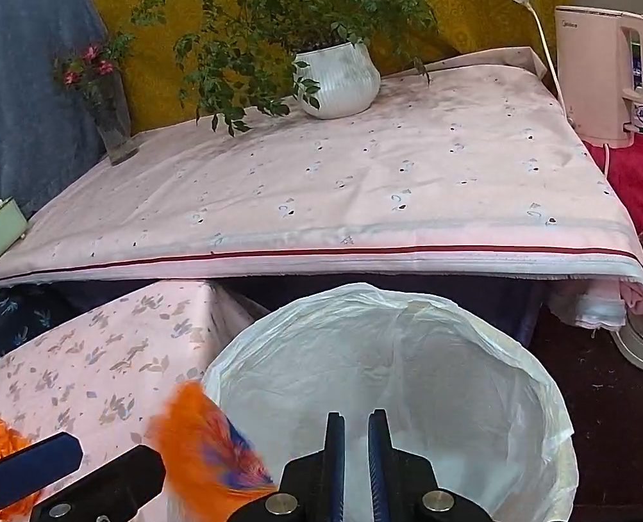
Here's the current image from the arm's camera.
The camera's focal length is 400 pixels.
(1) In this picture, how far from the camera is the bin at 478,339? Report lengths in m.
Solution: 0.253 metres
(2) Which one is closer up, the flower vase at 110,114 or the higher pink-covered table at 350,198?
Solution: the higher pink-covered table
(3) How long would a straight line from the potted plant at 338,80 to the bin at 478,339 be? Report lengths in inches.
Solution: 21.6 inches
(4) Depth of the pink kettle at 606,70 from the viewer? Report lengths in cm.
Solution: 45.9 centimetres
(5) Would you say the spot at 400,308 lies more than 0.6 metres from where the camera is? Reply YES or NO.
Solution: NO
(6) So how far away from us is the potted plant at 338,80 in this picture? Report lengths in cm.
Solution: 64.8 centimetres
